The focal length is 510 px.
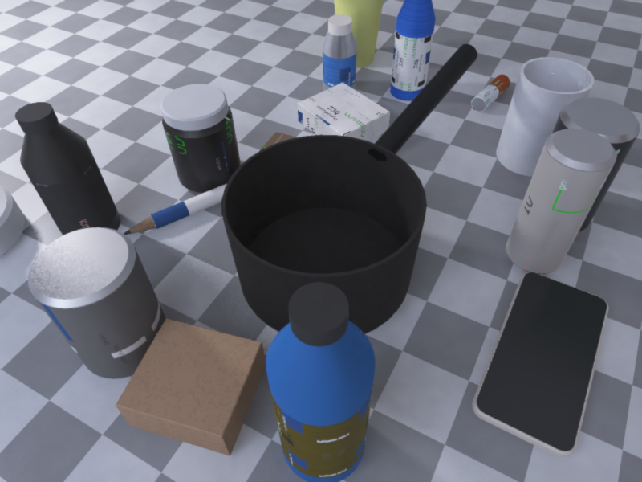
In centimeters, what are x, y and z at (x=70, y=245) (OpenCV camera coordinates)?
(-18.3, 0.3, 37.1)

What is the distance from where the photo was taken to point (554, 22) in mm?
827

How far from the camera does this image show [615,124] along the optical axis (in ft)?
1.433

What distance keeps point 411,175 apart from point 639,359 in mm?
244

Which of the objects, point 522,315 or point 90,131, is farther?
point 90,131

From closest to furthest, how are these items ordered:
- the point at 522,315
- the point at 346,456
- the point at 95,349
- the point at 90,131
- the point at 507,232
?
1. the point at 346,456
2. the point at 95,349
3. the point at 522,315
4. the point at 507,232
5. the point at 90,131

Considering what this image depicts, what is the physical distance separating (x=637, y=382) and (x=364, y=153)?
29.9cm

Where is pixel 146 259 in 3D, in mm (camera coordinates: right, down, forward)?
(-174, 18, 505)

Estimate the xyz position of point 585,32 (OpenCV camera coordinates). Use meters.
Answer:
(0.419, -0.330, 0.803)

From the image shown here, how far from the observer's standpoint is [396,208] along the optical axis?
0.490m

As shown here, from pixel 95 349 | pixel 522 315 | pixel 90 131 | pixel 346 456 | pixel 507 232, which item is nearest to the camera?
pixel 346 456

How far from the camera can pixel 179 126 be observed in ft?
1.641

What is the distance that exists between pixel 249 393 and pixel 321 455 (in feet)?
0.309

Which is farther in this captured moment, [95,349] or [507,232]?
[507,232]

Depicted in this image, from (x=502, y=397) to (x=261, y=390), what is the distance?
190mm

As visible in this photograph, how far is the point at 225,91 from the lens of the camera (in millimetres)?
708

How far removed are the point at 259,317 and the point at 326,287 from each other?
210 millimetres

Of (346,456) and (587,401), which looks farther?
(587,401)

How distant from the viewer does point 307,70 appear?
74.1 cm

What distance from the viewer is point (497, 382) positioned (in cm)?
40.2

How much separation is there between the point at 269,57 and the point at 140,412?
1.881 feet

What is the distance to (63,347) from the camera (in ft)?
1.442

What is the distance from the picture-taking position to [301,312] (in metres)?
0.248
